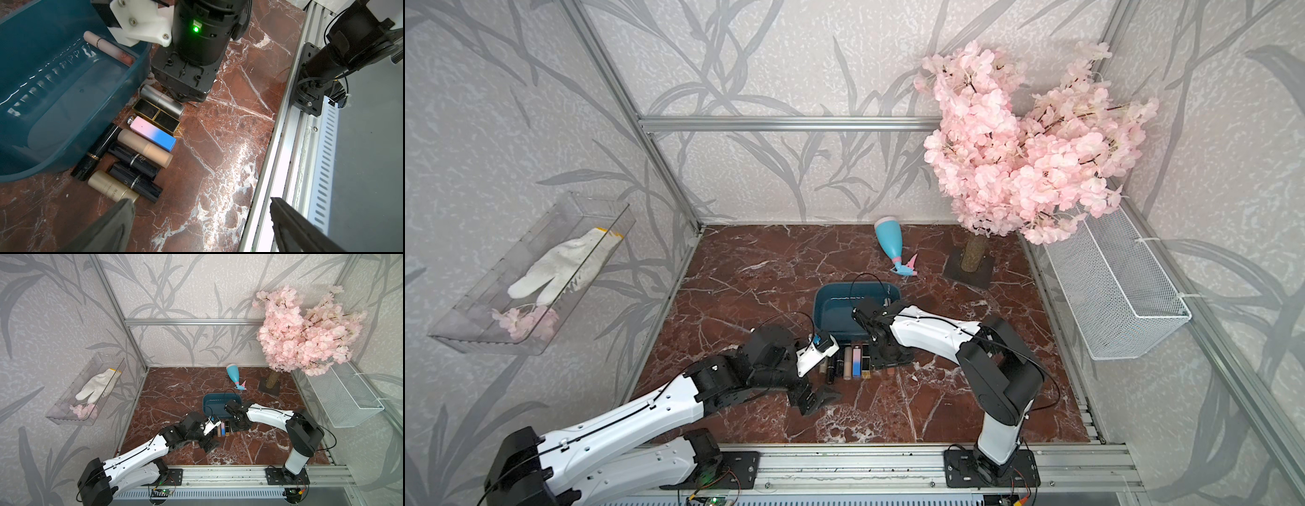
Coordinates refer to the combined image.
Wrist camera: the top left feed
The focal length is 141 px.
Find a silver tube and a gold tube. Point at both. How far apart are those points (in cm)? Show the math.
Silver tube: pixel (161, 100), depth ≈ 23.4 cm
Gold tube: pixel (111, 187), depth ≈ 18.2 cm
Difference across the image ≈ 12.4 cm
Depth difference = 23.4 − 18.2 = 5.2 cm
Distance = √(difference across the image² + depth difference²) = √(12.4² + 5.2²) = 13.4 cm
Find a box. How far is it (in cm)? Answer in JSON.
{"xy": [54, 98], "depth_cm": 21.8}
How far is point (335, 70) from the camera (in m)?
0.284
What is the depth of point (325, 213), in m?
0.243
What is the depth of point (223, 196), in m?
0.223
